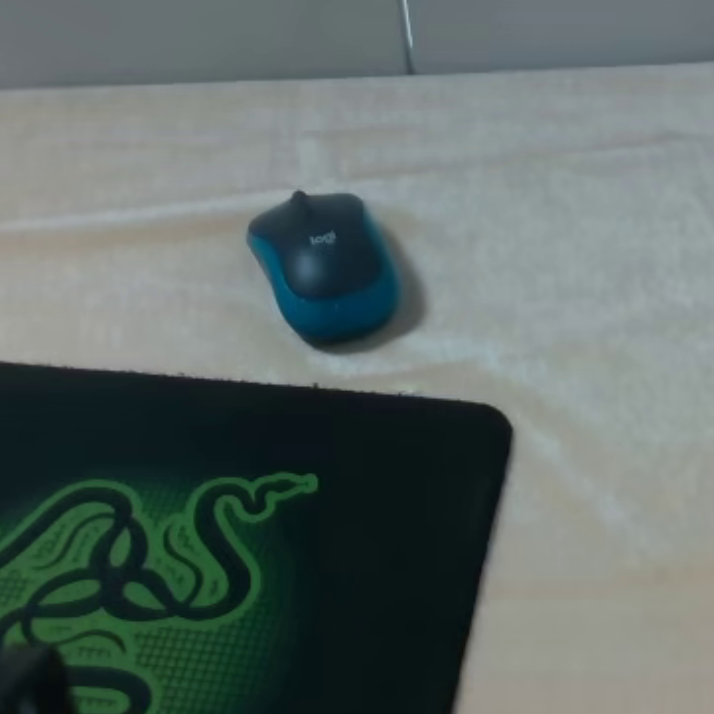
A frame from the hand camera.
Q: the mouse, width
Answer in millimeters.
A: 55
